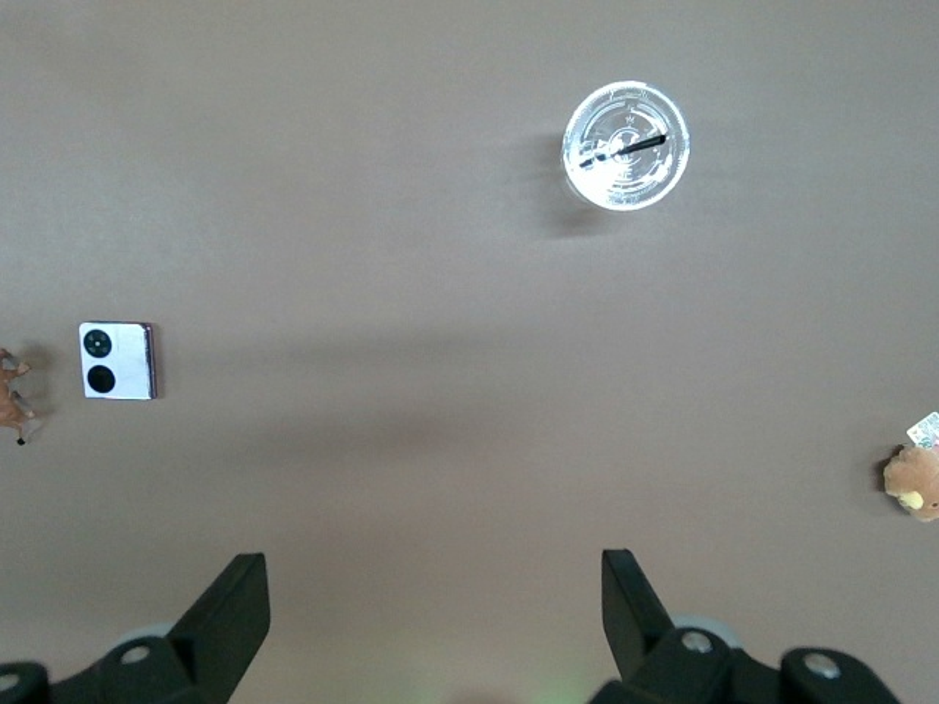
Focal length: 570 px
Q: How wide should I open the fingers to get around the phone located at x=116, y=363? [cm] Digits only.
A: 8.0
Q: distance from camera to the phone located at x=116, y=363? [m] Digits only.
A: 0.614
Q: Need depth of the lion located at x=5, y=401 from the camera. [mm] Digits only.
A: 611
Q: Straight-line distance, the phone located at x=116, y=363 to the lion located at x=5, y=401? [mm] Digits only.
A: 127
